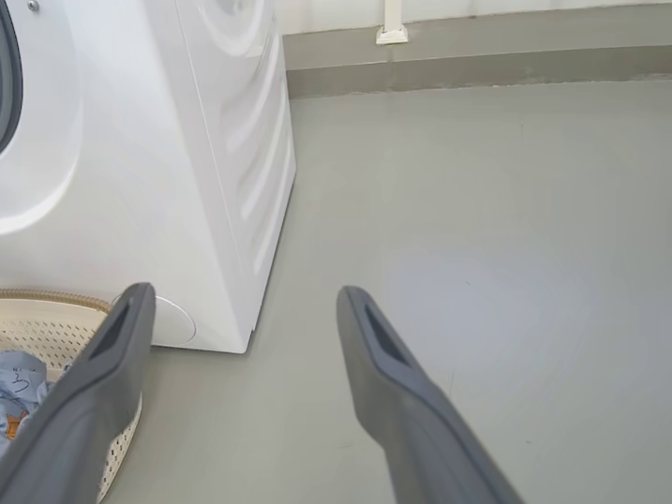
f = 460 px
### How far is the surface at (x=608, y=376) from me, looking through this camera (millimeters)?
About 558 mm from the camera.

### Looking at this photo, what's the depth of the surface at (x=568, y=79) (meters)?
Somewhere near 1.033 m.

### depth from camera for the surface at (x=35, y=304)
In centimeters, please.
49.7 cm, roughly.

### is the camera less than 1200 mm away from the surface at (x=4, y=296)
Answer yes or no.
yes

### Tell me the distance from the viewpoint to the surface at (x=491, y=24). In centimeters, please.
I'd estimate 113.2 cm.

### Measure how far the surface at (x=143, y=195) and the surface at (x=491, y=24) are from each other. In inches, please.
About 40.3 in, straight-line.

